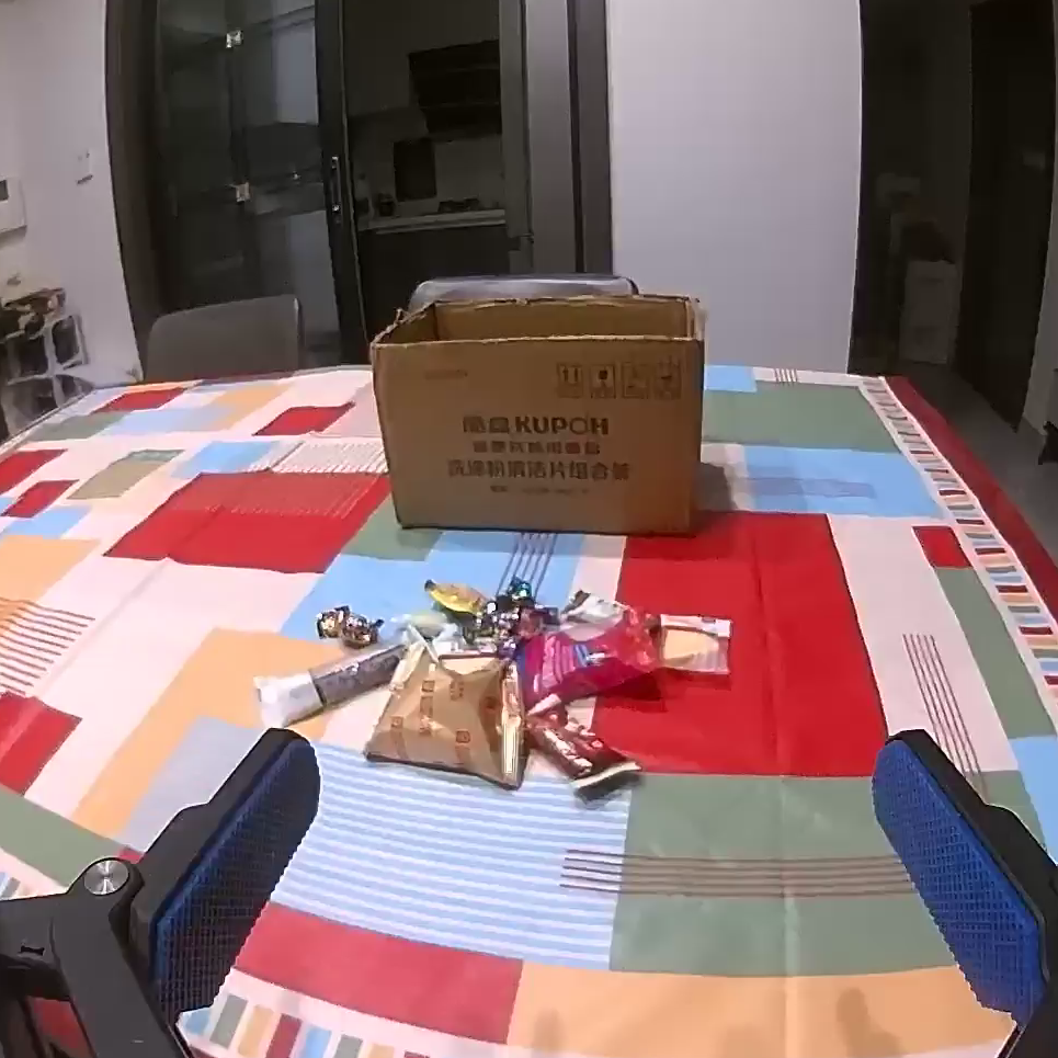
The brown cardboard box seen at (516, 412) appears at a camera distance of 45.7 cm.
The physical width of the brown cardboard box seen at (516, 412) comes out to 22.8 cm.
